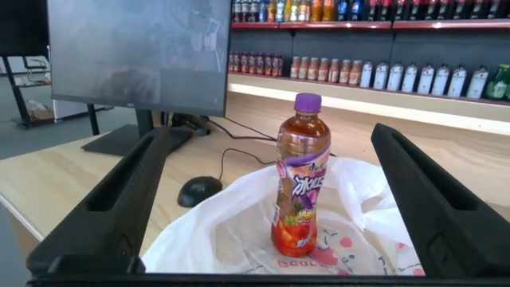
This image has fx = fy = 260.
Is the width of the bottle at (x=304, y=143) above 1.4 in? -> yes
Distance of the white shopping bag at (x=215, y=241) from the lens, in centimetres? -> 36.8 cm
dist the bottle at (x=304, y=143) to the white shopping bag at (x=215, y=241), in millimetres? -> 192 mm
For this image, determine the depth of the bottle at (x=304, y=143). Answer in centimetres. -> 29.6 cm
